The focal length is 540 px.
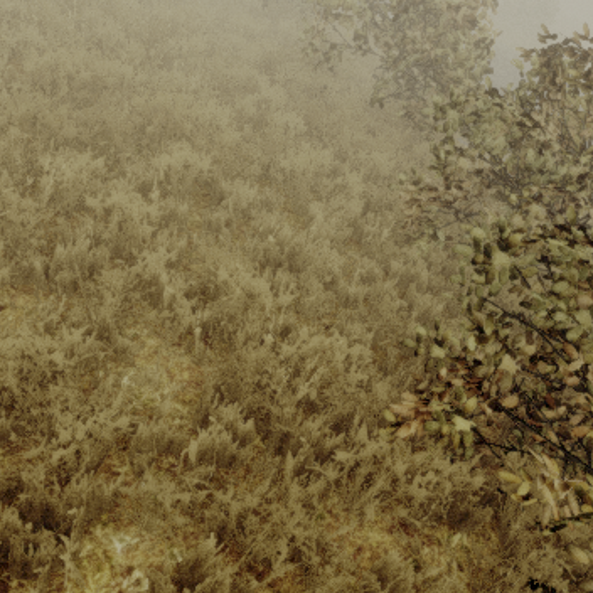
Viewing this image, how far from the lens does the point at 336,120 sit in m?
7.18

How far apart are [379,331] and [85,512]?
8.37 feet

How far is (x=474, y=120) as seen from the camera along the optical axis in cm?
490

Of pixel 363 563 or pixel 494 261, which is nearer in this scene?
pixel 494 261

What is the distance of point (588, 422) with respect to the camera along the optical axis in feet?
8.77

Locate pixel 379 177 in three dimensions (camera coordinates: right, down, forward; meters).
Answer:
(1.10, -1.56, 6.77)

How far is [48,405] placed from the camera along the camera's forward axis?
3276 millimetres

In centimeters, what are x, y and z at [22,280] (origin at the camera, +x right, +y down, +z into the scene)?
(-192, -15, 411)

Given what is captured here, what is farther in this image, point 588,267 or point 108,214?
point 108,214

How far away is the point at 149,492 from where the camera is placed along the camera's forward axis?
2.97 m

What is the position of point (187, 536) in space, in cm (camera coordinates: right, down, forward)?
(-56, 127, 317)

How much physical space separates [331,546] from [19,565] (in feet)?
5.05

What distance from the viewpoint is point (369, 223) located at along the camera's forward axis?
19.5 feet

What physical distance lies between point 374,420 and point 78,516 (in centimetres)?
179

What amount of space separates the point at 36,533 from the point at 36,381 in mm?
781

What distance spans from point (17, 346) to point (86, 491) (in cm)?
83

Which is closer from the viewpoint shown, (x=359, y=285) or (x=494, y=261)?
(x=494, y=261)

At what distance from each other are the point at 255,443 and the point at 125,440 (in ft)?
2.59

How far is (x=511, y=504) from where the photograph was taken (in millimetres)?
3496

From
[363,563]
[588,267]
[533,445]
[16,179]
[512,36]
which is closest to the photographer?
[588,267]

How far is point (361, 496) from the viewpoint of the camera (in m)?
3.49

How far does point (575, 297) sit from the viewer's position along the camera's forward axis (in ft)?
8.89

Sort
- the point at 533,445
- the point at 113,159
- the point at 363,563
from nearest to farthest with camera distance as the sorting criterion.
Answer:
the point at 363,563 → the point at 533,445 → the point at 113,159
